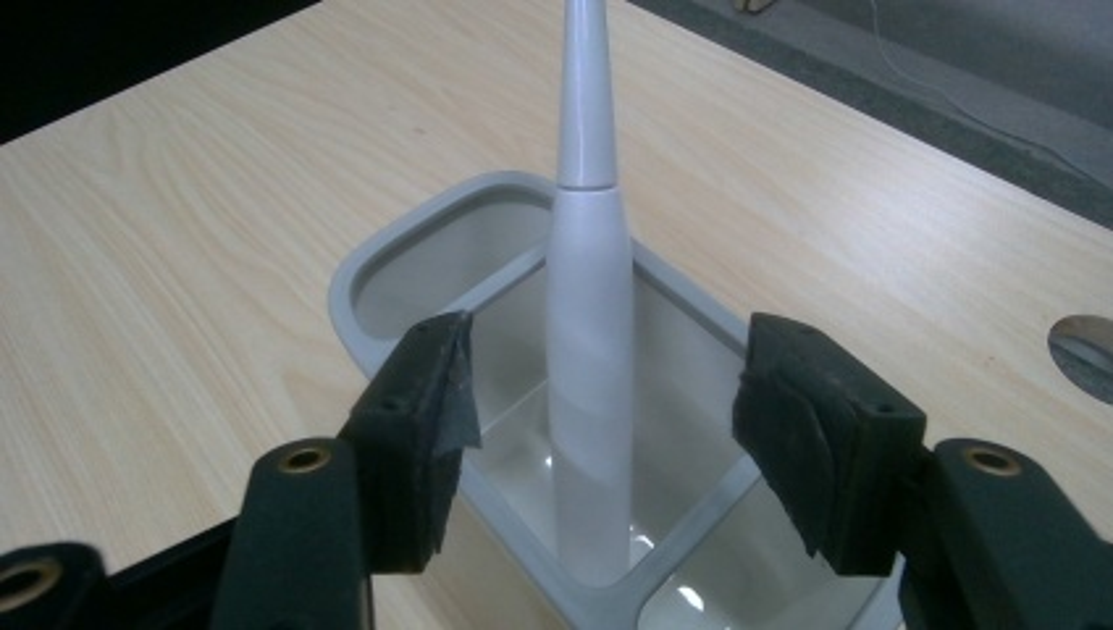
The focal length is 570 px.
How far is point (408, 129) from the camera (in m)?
0.360
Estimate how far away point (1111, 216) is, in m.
1.241
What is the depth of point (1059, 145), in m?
1.364
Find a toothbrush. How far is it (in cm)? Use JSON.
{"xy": [589, 263], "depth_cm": 14.1}
